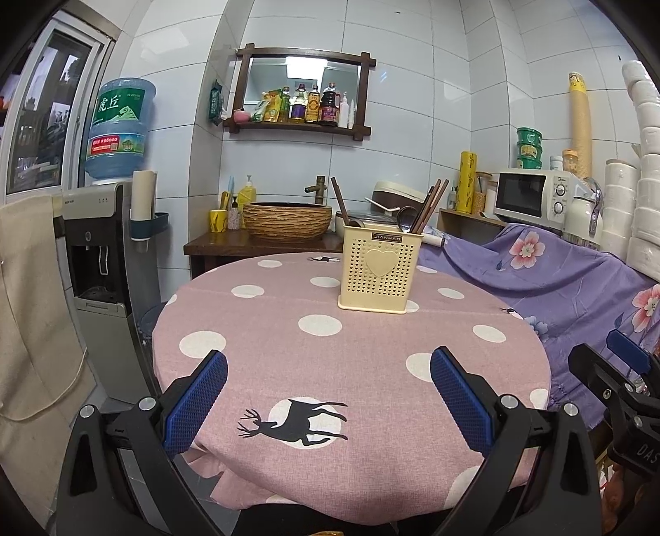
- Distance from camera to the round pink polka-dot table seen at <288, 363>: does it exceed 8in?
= yes
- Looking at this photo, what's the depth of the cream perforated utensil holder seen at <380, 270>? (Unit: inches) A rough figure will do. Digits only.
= 17
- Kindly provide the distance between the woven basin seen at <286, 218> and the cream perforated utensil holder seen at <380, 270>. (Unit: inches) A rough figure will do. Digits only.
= 22
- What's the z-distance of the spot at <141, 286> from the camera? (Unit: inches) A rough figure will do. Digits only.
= 31
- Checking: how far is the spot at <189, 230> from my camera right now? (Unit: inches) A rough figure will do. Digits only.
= 36
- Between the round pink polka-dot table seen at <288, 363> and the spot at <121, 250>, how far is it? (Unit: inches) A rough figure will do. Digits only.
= 29
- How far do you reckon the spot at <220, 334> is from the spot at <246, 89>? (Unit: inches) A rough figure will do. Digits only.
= 54
